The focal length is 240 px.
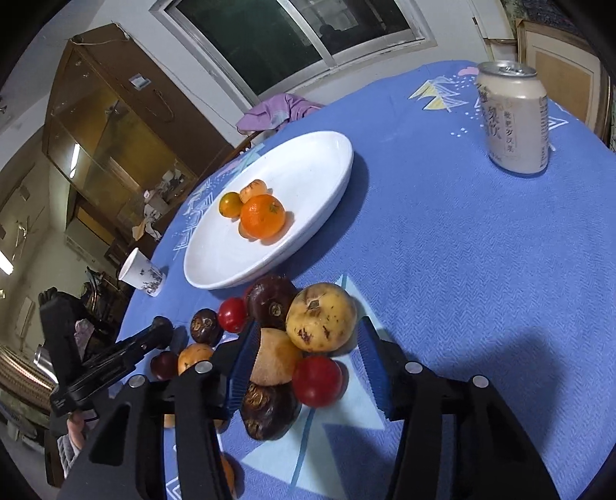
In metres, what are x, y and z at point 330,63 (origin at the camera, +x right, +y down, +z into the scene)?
(0.113, -1.102, 0.967)

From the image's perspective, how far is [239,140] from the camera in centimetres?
135.3

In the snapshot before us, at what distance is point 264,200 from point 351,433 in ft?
0.68

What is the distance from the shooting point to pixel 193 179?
1159 millimetres

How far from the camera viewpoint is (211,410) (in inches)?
2.36

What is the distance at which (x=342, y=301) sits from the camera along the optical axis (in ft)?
0.45

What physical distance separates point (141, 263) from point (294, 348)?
37.2cm

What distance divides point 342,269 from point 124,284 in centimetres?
243.0

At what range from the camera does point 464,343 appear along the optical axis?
108 mm

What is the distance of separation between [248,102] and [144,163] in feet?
2.50

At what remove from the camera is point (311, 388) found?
0.12 metres

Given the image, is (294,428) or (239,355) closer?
(239,355)

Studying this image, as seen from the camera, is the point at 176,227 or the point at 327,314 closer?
the point at 327,314

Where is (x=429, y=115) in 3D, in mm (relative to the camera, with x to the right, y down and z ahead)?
(157, -193, 239)

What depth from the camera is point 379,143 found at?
26.1cm

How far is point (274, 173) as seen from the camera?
351 millimetres

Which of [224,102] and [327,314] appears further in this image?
[224,102]

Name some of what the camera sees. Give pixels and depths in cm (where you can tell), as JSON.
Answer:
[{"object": "tan fruit", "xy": [273, 357], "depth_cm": 13.4}, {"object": "red tomato", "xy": [316, 380], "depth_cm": 11.9}, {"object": "yellow fruit", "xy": [322, 322], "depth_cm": 12.8}, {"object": "drink can", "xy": [514, 119]}]
